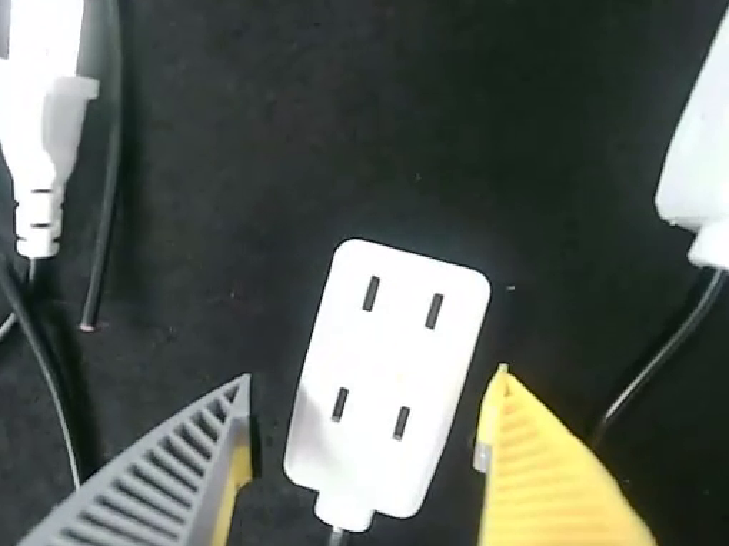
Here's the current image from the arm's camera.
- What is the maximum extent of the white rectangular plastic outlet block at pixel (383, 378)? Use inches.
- ~2.0 inches
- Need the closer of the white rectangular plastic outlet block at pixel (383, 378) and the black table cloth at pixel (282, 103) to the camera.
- The white rectangular plastic outlet block
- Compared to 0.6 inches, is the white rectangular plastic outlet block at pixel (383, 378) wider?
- Yep
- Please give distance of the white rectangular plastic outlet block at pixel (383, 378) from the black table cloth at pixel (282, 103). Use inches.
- ~2.5 inches
